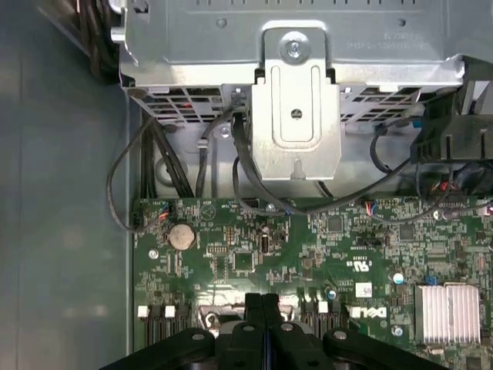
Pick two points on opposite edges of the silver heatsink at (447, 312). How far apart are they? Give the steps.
Real span ≈ 4.4 cm
Opposite edges: (447, 285), (448, 342)
Apparent span = √((448 - 447)² + (342 - 285)²) = 57 px
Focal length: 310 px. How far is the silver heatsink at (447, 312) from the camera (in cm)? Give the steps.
Distance from the camera = focal length × real span / apparent span = 310 × 4.4 / 57 = 23.9 cm
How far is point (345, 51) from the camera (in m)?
0.168
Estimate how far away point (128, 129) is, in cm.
24.0
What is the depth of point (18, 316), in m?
0.119
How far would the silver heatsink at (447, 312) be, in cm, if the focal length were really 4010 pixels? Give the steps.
Distance from the camera = focal length × real span / apparent span = 4010 × 4.4 / 57 = 309.5 cm
